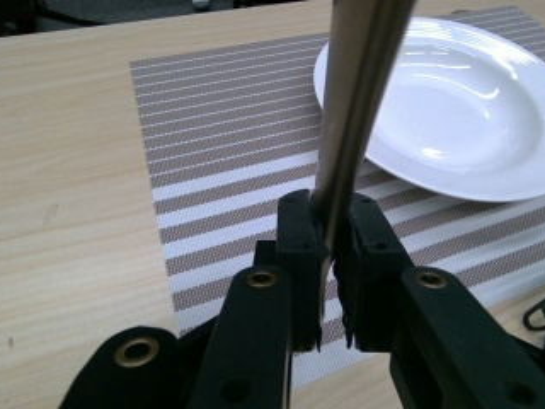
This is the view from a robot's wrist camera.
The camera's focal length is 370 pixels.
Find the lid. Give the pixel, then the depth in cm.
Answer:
not in the image
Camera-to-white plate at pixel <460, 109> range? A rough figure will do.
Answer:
31 cm
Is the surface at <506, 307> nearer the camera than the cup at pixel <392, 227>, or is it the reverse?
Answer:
no cup in this image
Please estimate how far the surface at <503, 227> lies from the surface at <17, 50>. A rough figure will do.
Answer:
43 cm
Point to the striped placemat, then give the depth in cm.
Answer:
<223, 128>, 30 cm
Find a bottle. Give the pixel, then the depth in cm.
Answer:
not visible
